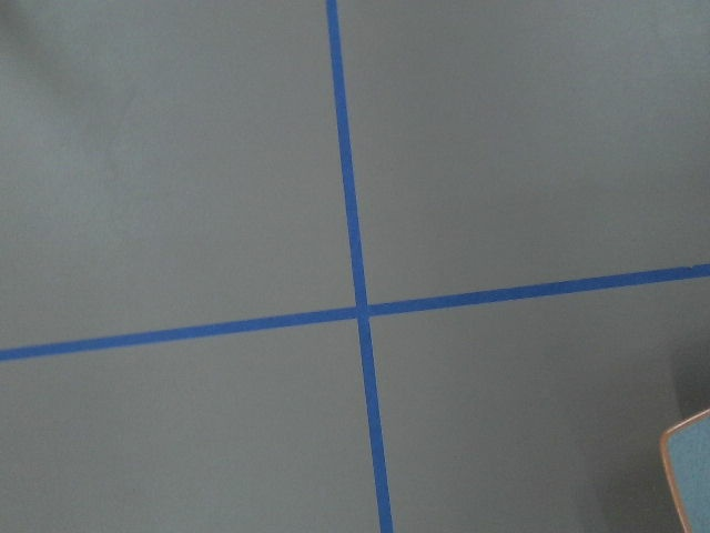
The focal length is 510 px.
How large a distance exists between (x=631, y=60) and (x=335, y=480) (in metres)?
0.44

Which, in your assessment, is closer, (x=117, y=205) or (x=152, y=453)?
(x=152, y=453)

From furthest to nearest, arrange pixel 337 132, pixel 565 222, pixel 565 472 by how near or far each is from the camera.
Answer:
pixel 337 132 > pixel 565 222 > pixel 565 472

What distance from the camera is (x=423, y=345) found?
427 mm

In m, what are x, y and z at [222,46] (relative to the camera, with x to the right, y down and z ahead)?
(-0.124, -0.208, 0.481)

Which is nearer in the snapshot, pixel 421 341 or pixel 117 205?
pixel 421 341

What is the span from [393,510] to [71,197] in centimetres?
39.5

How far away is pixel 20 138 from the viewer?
0.49 metres

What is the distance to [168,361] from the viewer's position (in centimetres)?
44.5

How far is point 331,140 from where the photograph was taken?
1.506 ft

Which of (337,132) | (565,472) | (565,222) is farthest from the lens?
(337,132)

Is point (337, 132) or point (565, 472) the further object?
point (337, 132)

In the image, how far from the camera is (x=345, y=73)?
0.47 metres

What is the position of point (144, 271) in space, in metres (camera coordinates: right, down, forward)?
(-0.187, 0.002, 0.458)

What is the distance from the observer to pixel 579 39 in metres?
0.45

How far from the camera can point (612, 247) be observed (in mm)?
425

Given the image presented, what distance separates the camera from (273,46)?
476 mm

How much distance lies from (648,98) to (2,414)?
62.5cm

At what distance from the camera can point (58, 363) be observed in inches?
17.85

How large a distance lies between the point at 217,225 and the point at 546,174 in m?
0.29

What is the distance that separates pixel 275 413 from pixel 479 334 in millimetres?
182

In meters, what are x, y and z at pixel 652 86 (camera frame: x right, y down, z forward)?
(0.255, -0.157, 0.440)

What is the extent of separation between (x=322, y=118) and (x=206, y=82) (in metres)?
0.12
